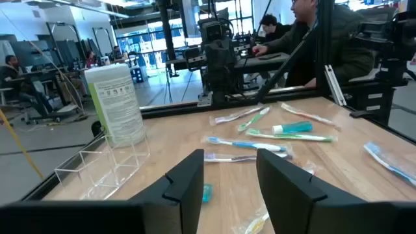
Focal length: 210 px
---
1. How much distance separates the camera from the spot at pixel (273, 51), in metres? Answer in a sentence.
It's 1.416 m away.
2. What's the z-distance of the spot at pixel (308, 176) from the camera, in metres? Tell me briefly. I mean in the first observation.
0.073 m.
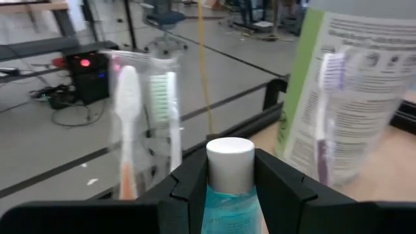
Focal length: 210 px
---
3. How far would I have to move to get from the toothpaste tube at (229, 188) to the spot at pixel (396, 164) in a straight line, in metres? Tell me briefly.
roughly 0.303 m
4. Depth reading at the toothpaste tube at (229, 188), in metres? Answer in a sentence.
It's about 0.090 m away.
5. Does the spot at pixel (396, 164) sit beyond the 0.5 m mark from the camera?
no
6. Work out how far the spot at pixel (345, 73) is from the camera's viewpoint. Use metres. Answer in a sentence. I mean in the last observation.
I'd estimate 0.177 m.
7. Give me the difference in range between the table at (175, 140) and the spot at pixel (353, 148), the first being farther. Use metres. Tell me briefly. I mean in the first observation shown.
Roughly 0.160 m.
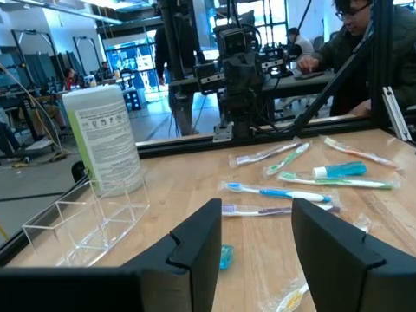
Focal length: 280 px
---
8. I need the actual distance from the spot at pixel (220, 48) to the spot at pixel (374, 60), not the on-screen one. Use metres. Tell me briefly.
~0.381 m
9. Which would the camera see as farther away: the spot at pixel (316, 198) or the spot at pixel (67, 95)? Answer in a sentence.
The spot at pixel (67, 95) is further.
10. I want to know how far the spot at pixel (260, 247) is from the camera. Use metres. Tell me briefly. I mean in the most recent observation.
Approximately 0.355 m.
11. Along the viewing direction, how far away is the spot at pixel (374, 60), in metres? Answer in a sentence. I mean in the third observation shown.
It's roughly 0.642 m from the lens.
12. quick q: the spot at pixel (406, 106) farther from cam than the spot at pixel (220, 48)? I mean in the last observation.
yes
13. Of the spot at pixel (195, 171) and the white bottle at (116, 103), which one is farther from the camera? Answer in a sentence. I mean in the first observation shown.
The white bottle at (116, 103) lies farther out.
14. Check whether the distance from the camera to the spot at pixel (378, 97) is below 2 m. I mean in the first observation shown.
yes
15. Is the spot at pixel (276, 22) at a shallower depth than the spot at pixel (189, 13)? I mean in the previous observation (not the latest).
yes
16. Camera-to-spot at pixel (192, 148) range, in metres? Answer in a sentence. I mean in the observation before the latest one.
The camera is 0.277 m from the spot at pixel (192, 148).
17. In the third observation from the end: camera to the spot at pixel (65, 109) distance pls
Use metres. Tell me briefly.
Somewhere near 4.077 m.
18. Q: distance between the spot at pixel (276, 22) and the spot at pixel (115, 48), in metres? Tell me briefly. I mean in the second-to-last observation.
approx 3.197 m
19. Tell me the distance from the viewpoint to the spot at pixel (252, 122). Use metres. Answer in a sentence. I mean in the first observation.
The depth is 0.597 m.
